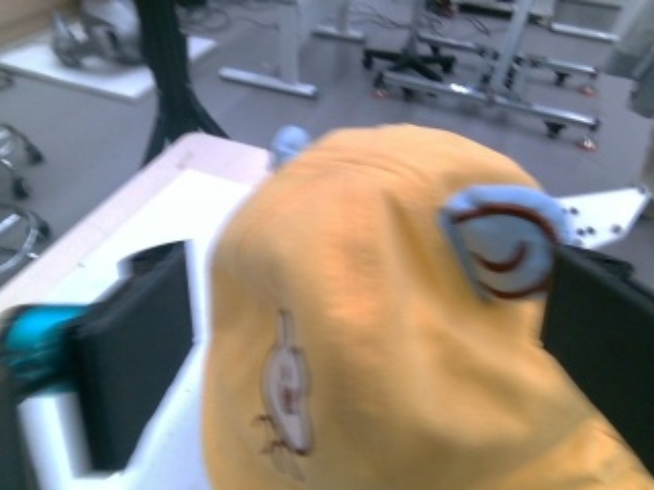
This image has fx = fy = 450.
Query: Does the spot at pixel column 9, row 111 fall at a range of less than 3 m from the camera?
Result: yes
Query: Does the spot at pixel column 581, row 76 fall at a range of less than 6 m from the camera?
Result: yes
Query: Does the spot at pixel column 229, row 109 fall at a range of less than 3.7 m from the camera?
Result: yes
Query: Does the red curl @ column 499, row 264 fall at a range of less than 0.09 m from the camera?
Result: no
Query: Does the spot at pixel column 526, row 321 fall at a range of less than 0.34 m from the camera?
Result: yes
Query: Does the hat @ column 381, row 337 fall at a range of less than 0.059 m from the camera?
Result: no
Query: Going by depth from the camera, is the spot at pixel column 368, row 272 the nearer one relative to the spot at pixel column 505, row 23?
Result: yes
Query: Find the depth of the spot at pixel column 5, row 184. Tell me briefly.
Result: Looks like 1.53 m.
